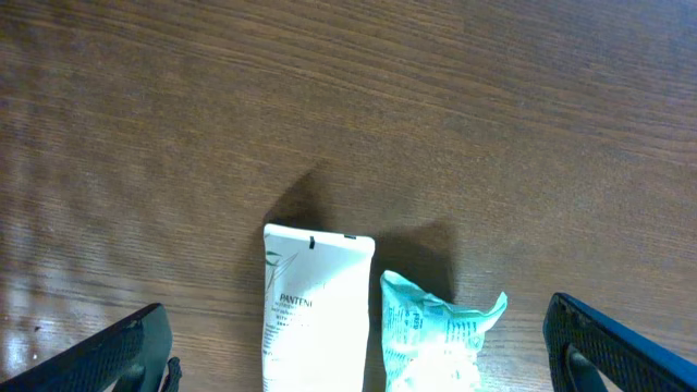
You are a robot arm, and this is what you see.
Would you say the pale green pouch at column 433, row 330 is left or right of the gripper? Right.
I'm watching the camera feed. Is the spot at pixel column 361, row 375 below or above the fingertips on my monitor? Below.
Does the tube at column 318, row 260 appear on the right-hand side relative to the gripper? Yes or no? No.
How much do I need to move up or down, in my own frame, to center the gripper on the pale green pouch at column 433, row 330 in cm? Down by 8.6 cm.
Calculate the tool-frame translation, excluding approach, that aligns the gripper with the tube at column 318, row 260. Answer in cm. Left by 1.7 cm and down by 5.1 cm.
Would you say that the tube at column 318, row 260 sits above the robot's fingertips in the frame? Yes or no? Yes.
